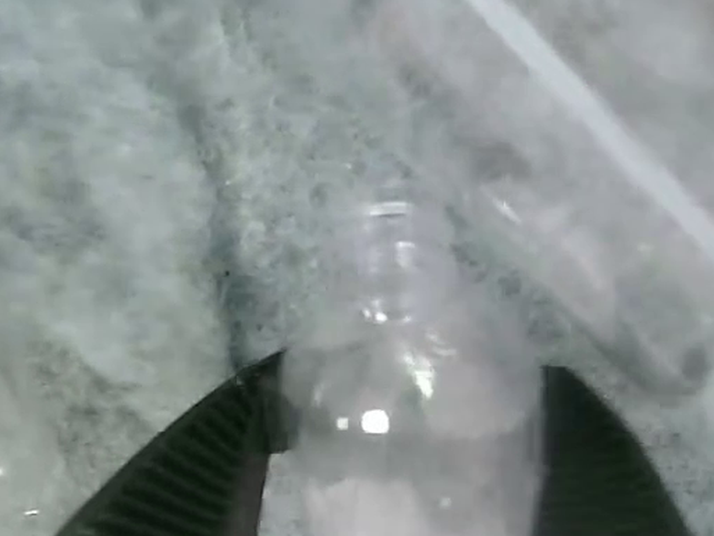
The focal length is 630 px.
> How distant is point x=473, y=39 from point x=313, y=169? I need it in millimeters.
I'd say 34 mm.
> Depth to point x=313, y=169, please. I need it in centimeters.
Close to 11.0 cm.
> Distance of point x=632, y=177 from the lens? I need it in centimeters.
The depth is 10.9 cm.
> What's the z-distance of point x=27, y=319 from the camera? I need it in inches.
Estimated at 4.9 in.
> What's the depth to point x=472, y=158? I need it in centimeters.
The depth is 10.8 cm.
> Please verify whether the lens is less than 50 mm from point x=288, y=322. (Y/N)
N
